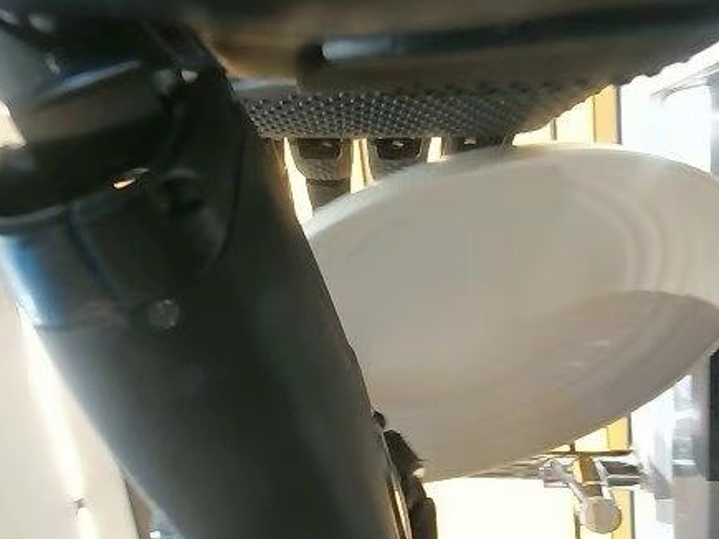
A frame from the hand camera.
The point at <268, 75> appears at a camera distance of 6.3 centimetres.
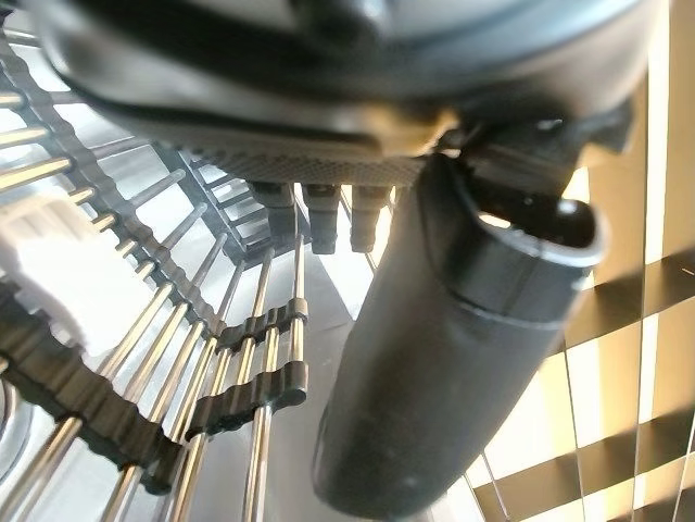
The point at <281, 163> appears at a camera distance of 6.8 centimetres.
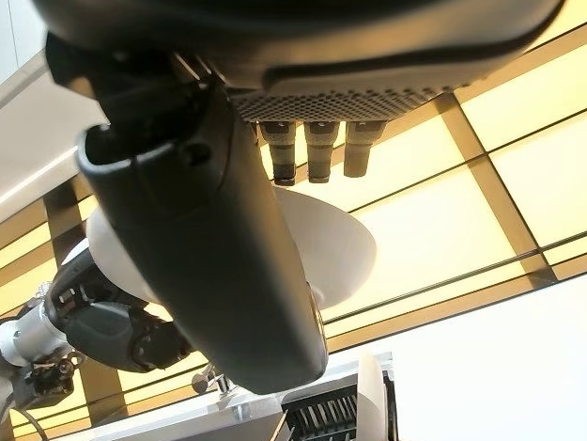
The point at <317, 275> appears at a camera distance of 14.0 centimetres.
